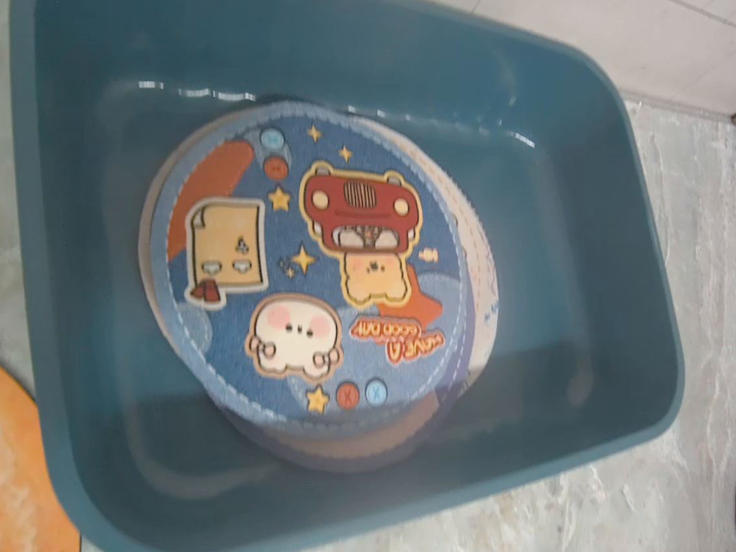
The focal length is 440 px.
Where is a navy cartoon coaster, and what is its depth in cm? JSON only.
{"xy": [319, 324], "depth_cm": 23.9}
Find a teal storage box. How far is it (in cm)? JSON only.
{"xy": [166, 30], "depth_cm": 22.2}
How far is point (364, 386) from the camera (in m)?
0.24
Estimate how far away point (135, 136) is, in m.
0.23
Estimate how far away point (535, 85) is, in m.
0.31
